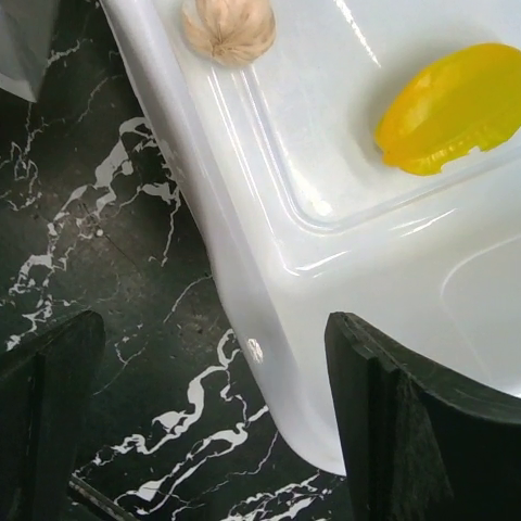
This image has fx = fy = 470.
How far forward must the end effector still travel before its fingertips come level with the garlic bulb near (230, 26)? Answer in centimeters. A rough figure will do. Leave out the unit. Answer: 16
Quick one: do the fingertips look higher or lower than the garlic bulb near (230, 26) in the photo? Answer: Lower
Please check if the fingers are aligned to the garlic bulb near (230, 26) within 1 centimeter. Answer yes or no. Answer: No
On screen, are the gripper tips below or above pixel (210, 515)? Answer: Above
